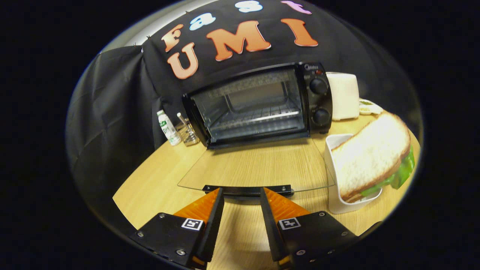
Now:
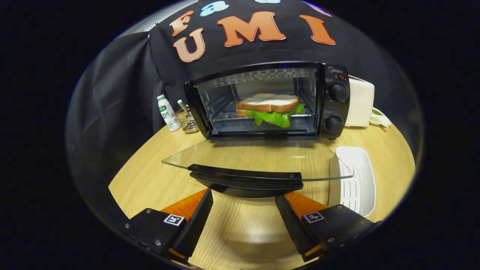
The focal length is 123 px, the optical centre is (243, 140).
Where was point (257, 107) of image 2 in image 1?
moved
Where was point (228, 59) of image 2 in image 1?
[220, 72]
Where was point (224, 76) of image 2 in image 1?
[218, 87]
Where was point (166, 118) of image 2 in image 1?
[166, 133]
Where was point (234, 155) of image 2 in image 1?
[232, 159]
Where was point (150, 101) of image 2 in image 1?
[150, 119]
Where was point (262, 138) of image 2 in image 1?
[257, 141]
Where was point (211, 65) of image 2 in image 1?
[205, 79]
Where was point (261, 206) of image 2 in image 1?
hidden
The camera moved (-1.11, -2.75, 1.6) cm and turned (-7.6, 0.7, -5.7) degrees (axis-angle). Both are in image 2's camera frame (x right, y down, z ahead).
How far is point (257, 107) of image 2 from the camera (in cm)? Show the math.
In image 1: it moved, so can't triangulate
Depth ≈ 21.5 cm
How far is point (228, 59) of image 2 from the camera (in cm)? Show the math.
In image 1: (220, 72)
Lens distortion: too large to triangulate
Depth ≈ 53.3 cm
